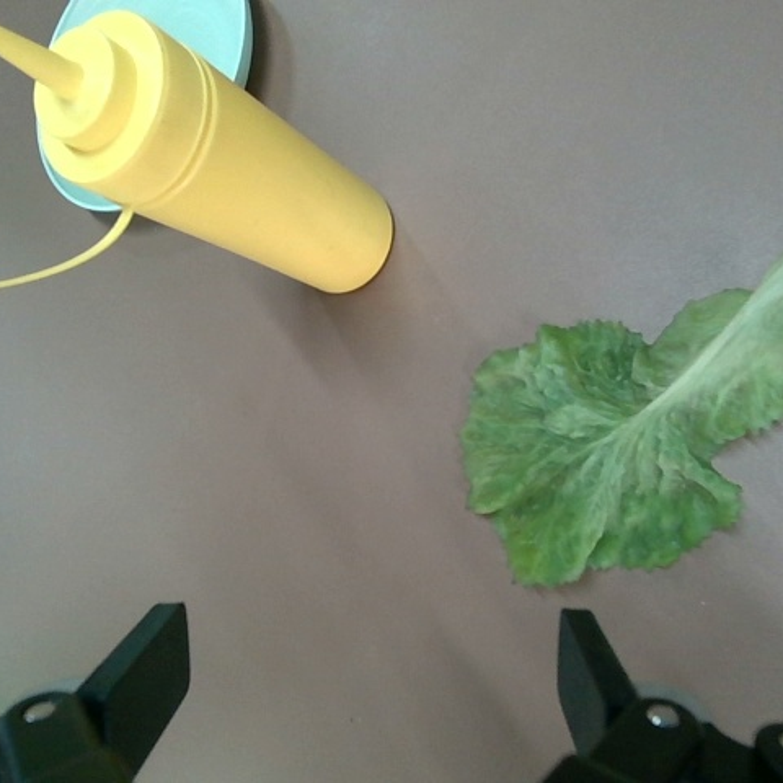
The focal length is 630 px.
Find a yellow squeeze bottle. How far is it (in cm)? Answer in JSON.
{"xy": [144, 126], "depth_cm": 20.6}
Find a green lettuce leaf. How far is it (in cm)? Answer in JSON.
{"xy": [592, 433], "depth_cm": 27.7}
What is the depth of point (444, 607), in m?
0.315
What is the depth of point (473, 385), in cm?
31.6
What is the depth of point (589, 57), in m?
0.310
